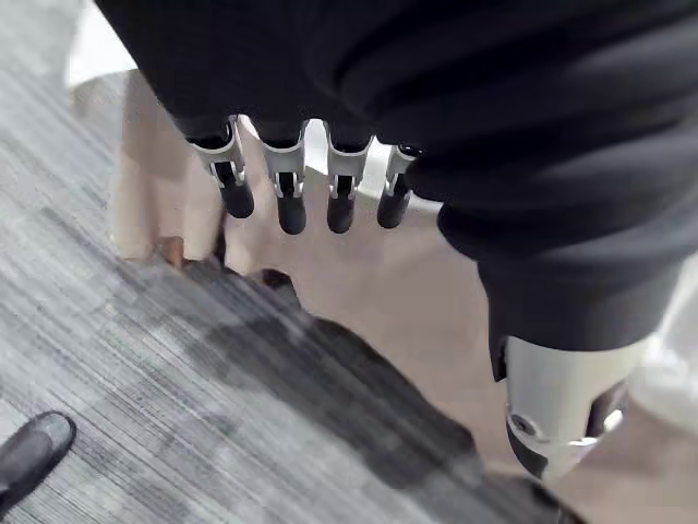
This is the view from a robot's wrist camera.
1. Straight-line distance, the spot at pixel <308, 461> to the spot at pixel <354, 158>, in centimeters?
56.3cm
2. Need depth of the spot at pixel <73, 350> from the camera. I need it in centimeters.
49.3cm
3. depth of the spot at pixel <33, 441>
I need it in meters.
0.442m
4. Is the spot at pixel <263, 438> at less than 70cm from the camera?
yes
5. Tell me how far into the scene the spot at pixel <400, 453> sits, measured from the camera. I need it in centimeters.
62.8cm
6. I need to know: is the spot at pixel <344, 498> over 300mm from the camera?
yes
